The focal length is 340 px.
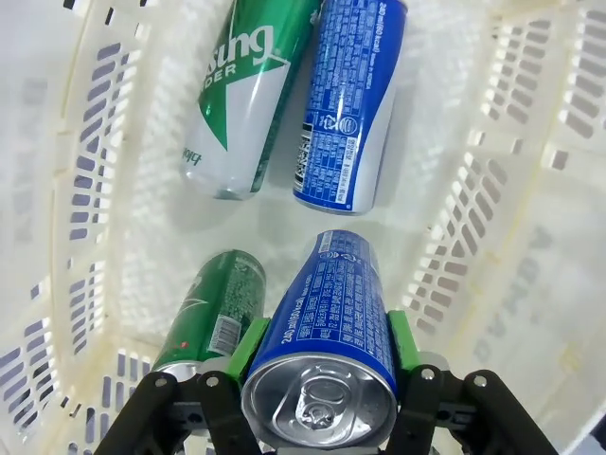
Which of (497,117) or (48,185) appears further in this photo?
(497,117)

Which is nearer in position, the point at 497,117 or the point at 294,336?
the point at 294,336

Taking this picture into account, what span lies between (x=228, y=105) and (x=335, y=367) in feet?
0.46

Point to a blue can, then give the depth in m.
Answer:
[330, 334], 0.104 m

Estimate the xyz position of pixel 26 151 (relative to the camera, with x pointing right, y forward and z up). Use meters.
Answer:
(-0.116, 0.108, 0.034)

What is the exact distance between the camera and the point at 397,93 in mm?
219

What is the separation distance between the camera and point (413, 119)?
0.743 feet

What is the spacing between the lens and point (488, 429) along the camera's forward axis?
7.9 centimetres

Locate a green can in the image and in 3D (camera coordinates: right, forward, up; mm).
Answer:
[209, 316], at (-52, 186, -46)

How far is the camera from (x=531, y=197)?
148mm

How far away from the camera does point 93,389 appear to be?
8.32 inches

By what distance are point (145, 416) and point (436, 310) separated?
186mm

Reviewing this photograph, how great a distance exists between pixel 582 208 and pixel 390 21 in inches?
5.32

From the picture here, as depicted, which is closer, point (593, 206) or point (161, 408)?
point (161, 408)

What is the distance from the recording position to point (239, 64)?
6.45 inches

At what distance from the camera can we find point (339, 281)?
141 millimetres

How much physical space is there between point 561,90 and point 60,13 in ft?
0.78

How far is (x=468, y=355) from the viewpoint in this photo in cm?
16.4

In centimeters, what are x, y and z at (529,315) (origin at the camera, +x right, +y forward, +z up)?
(10.4, 13.0, -3.7)

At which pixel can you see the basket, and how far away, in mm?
(473, 190), 204 mm
